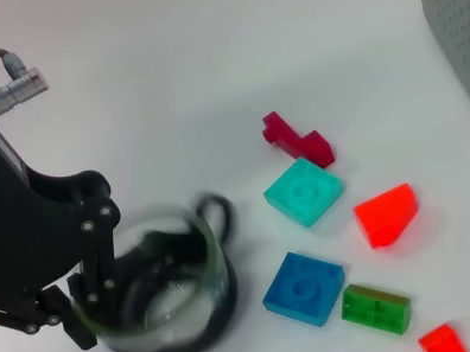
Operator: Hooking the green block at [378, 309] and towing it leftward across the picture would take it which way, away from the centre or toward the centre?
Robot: toward the centre
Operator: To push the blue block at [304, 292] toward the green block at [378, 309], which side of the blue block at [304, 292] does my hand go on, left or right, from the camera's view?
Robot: left
